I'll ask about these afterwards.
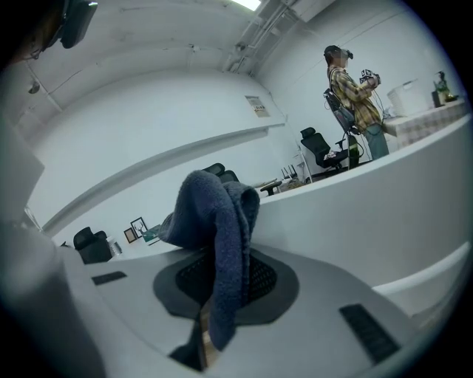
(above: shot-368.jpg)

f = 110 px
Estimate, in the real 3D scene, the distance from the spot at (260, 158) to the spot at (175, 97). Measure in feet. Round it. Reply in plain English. Around 5ft.
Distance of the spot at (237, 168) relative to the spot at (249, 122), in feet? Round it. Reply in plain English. approx 3ft
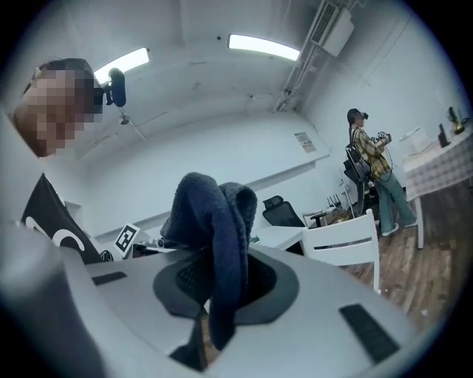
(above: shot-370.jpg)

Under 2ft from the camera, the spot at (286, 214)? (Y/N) N
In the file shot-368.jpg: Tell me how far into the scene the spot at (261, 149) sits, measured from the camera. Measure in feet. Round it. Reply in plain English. Somewhere near 6ft.
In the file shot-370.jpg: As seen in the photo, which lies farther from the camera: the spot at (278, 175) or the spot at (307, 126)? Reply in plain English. The spot at (307, 126) is further away.
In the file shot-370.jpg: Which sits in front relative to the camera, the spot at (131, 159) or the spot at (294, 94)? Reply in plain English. The spot at (131, 159), it seems.
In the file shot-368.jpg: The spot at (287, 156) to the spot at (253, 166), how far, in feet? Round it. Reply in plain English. Close to 3ft.
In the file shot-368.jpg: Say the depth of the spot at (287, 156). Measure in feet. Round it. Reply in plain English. Roughly 7ft.
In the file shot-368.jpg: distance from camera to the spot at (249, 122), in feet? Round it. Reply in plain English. Roughly 6ft.
